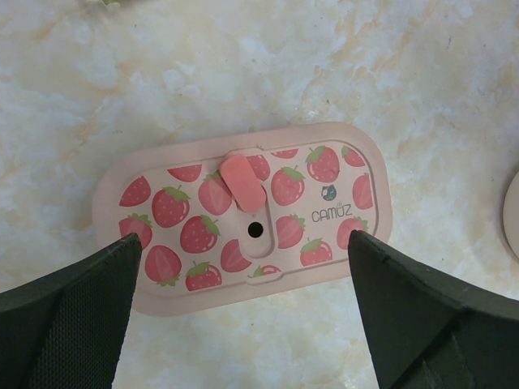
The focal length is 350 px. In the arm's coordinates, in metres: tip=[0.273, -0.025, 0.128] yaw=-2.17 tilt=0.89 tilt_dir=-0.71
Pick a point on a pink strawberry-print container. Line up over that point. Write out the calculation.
Pink strawberry-print container: pixel (227, 255)
Going straight down, the gripper lands at: (232, 227)
Offset right in the image ~ -0.003 m
Offset up in the image ~ -0.018 m
Image right, in the arm's axes = (cos(yaw), sin(yaw)) = (cos(-2.17), sin(-2.17)) = (-0.564, -0.826)
Image up, in the arm's axes = (-sin(yaw), cos(yaw)) = (0.826, -0.564)
Move = offset right * image right + offset up * image up = -0.003 * (-0.564, -0.826) + (-0.018) * (0.826, -0.564) = (-0.013, 0.013) m
New position = tip + move = (0.273, -0.025) + (-0.013, 0.013) = (0.260, -0.012) m
Length of the move = sqrt((-0.013)**2 + 0.013**2) = 0.018 m
Lined up before the move (within 0.02 m)? 0.018 < 0.02, so yes
